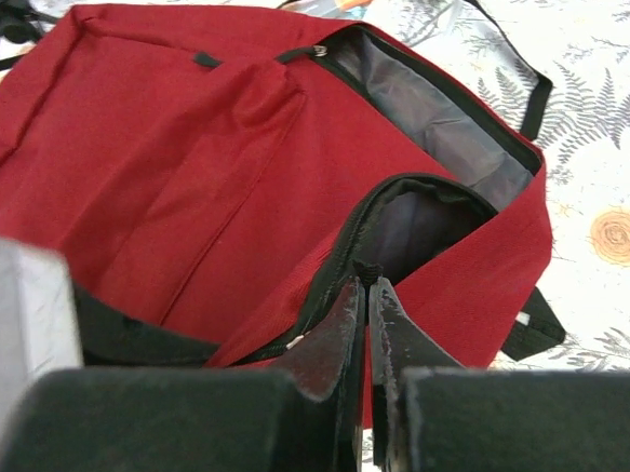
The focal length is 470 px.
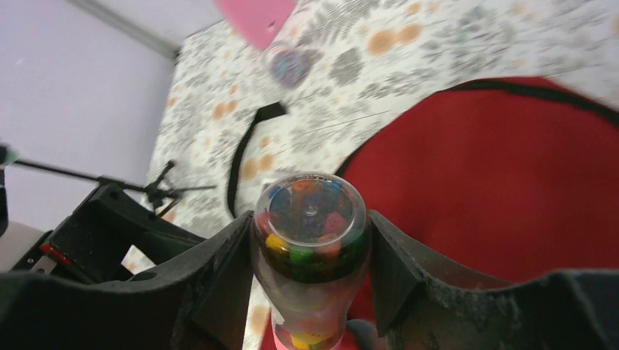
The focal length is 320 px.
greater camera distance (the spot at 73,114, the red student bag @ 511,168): the spot at 73,114
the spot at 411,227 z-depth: 289 mm
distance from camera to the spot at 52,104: 696 mm
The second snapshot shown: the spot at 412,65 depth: 399 mm
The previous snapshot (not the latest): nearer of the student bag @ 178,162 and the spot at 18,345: the spot at 18,345
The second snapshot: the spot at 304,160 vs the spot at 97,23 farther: the spot at 97,23
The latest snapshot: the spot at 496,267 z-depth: 240 mm
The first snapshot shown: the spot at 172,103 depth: 335 mm
